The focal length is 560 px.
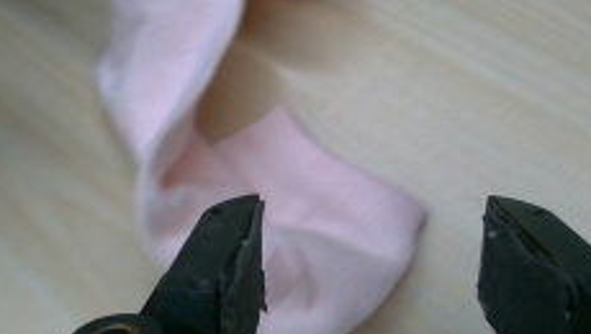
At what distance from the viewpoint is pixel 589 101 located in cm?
18.4

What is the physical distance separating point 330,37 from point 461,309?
4.39 inches

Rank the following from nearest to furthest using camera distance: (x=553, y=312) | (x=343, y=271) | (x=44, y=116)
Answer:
(x=553, y=312), (x=343, y=271), (x=44, y=116)

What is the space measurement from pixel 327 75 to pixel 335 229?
0.199ft

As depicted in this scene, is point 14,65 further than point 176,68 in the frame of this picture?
Yes

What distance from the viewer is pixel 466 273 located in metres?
0.164

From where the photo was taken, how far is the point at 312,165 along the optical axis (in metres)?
0.189

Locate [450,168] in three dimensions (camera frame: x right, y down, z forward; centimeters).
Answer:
(5.1, 0.1, 18.1)

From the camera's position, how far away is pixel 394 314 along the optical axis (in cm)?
16.2

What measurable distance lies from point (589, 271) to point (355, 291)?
9.6 centimetres

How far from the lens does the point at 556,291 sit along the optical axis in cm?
7.2

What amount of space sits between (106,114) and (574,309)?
0.185m

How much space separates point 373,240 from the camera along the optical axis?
6.78 inches

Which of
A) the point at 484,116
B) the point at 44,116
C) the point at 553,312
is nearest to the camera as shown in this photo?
the point at 553,312

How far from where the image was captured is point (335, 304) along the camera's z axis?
0.160 metres

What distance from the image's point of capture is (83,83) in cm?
22.4

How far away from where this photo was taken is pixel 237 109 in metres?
0.205

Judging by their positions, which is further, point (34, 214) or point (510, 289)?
point (34, 214)

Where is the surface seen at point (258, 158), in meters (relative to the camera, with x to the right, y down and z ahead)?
(-0.013, -0.003, 0.194)

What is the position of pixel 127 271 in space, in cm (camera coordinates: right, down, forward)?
(-5.5, 3.4, 18.3)

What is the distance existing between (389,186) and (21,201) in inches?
5.10

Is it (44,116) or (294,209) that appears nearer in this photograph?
(294,209)

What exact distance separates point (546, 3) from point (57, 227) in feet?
0.631
